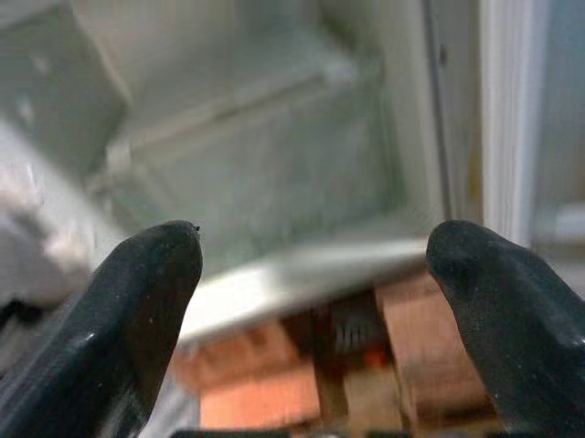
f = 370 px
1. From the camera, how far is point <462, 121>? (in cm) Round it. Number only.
30
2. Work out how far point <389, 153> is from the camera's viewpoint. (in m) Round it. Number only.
0.48
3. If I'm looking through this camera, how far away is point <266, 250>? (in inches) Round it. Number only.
22
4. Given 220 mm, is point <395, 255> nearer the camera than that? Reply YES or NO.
NO
